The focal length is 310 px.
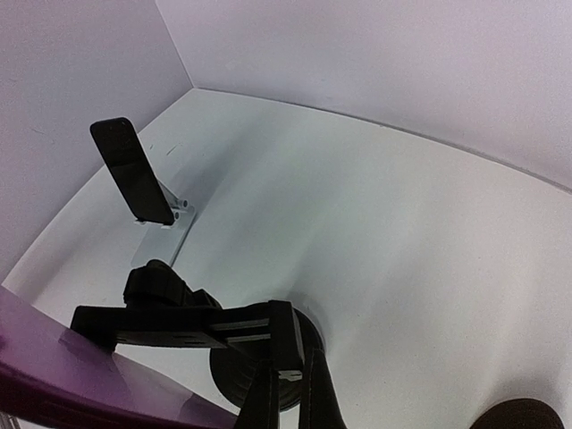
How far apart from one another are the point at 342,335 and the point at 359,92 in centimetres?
36.5

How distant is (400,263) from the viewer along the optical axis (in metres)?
0.31

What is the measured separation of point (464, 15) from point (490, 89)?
0.10m

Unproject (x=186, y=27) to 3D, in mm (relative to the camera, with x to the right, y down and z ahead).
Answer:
(-201, -403, 555)

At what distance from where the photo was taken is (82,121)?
0.53 metres

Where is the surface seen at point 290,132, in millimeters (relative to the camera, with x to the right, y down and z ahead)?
(16, -133, 485)

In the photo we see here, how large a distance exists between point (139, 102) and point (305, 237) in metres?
0.52

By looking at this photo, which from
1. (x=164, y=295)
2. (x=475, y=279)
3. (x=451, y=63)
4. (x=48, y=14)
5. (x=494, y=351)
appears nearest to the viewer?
(x=164, y=295)

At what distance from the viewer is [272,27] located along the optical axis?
447 millimetres

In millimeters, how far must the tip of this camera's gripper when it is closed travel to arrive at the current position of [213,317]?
28

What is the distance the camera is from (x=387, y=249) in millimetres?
322

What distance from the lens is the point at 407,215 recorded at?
34.1 centimetres

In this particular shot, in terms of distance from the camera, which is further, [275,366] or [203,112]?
[203,112]

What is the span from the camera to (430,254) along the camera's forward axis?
0.30m

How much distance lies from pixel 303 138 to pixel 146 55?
42.7 cm

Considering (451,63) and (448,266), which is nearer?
(448,266)

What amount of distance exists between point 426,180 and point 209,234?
11.46 inches

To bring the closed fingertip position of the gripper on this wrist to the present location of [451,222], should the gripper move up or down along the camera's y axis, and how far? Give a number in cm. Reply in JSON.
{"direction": "up", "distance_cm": 4.3}

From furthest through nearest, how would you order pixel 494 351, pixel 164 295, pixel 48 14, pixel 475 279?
pixel 48 14, pixel 475 279, pixel 494 351, pixel 164 295

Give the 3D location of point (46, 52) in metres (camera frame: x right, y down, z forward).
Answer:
(-0.435, -0.304, 0.403)

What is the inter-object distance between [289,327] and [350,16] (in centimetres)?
41.9

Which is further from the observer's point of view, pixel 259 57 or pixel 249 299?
pixel 259 57

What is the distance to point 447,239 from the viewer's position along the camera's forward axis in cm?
30.9

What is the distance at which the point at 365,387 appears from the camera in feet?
0.79

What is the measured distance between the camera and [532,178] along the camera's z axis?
32.2cm

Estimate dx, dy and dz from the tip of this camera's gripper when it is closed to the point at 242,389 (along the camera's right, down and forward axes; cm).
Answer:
(-3.5, 11.3, 16.5)

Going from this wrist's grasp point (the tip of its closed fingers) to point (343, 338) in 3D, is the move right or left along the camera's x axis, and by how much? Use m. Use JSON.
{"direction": "right", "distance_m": 0.062}
